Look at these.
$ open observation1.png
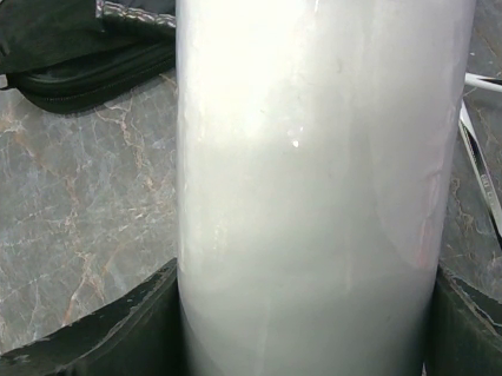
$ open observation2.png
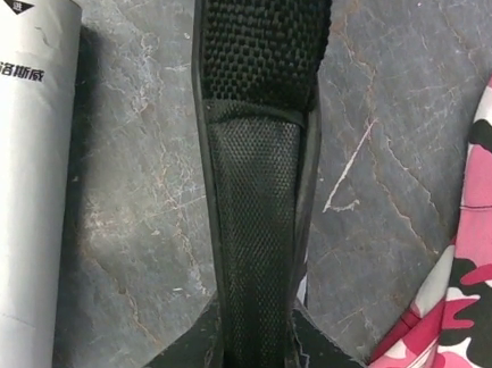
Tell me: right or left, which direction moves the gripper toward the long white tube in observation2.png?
left
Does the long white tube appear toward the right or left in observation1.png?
right
